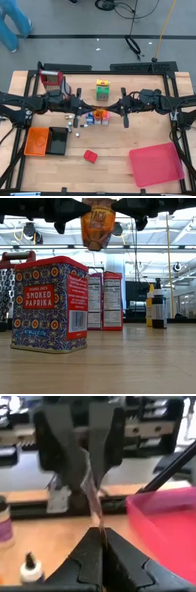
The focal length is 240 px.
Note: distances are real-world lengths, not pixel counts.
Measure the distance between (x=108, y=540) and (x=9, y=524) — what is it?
0.448 meters

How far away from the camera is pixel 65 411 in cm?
17.8

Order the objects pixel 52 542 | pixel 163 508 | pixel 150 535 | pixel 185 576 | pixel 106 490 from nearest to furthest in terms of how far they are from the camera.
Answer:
pixel 185 576 → pixel 150 535 → pixel 52 542 → pixel 163 508 → pixel 106 490

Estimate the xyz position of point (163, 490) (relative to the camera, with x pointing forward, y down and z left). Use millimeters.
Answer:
(611, -7, -160)

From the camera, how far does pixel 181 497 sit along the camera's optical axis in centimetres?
63.4

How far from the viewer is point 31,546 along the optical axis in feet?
1.664

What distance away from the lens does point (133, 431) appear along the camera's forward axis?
22.0 cm

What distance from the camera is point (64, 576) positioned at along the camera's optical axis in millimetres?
63

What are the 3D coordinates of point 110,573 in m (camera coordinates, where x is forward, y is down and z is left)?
(0.086, 0.028, -0.004)

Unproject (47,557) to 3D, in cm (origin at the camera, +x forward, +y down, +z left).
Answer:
(47.5, 12.7, 10.2)

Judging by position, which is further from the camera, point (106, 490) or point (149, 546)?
point (106, 490)

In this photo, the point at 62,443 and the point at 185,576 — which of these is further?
the point at 185,576

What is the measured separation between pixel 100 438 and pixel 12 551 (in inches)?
15.84

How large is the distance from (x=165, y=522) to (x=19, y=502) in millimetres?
385

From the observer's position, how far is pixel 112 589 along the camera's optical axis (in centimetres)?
8.5

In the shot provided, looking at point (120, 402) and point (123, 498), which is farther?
point (123, 498)

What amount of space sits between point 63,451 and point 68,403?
40mm

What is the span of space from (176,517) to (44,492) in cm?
37.9

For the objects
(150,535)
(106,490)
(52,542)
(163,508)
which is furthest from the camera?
(106,490)

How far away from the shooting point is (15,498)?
2.272ft

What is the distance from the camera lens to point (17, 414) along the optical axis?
7.83 inches

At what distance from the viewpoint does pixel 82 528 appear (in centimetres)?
56.5

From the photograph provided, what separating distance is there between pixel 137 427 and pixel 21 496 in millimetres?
562
